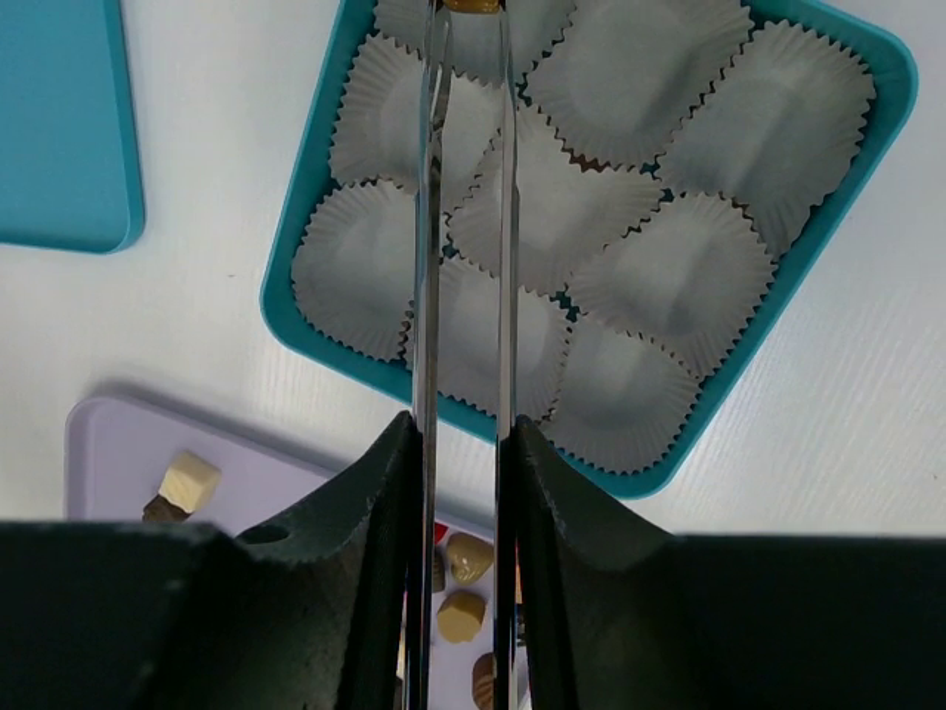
1. In this wrist-cam shot, is the lilac tray @ (123, 440) right of the fingers? Return a boolean.
false
2. Please estimate how far the lilac tray @ (123, 440) lies ahead of the gripper tips along its pointing axis. Use a full sentence.
Looking down the gripper's axis, the fingertips are behind the lilac tray @ (123, 440) by 0.097 meters.
